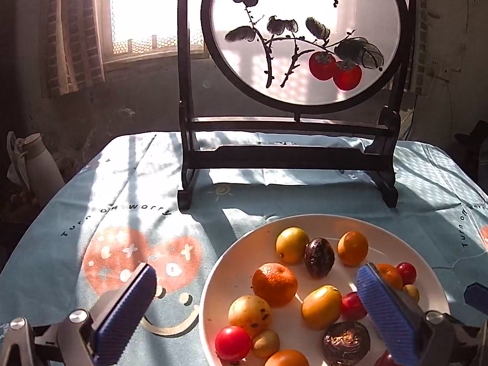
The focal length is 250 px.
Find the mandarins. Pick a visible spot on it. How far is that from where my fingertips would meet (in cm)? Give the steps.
Where the fingertips would meet: at (255, 258), depth ≈ 13.1 cm
Mandarins: at (274, 284), depth ≈ 21.8 cm
Forward = object depth − fingertip depth = 21.8 − 13.1 = 8.7 cm
Right of the fingertips ≈ 1.7 cm
Down from the fingertips ≈ 4.9 cm
Straight-line distance = √(forward² + right² + down²) = √(8.7² + 1.7² + 4.9²) = 10.1 cm
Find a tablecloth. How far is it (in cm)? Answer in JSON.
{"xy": [53, 261], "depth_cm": 23.6}
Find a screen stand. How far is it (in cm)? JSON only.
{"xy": [288, 147], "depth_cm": 39.9}
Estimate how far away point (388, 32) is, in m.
0.262
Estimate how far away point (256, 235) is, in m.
0.283
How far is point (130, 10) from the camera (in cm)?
71.4
